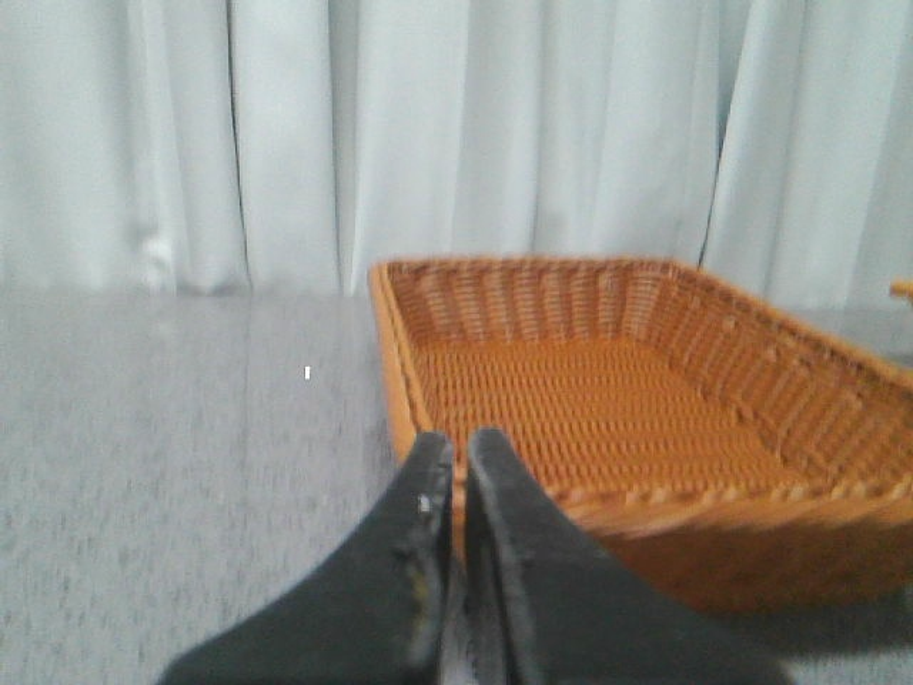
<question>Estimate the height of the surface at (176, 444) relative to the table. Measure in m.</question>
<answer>0.000m.</answer>
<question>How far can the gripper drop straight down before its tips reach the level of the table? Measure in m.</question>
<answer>0.113m.</answer>
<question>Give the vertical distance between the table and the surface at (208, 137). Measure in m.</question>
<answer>0.140m.</answer>
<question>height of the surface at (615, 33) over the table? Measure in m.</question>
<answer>0.242m.</answer>
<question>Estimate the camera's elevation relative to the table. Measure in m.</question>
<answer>0.178m.</answer>
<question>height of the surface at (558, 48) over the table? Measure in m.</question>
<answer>0.231m.</answer>
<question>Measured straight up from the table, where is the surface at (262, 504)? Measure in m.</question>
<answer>0.000m.</answer>
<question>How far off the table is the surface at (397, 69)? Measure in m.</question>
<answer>0.204m.</answer>
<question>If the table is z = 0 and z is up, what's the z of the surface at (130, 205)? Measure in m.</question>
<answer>0.078m.</answer>
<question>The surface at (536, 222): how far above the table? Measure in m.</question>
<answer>0.073m.</answer>
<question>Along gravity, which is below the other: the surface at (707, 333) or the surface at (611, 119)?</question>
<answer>The surface at (707, 333).</answer>
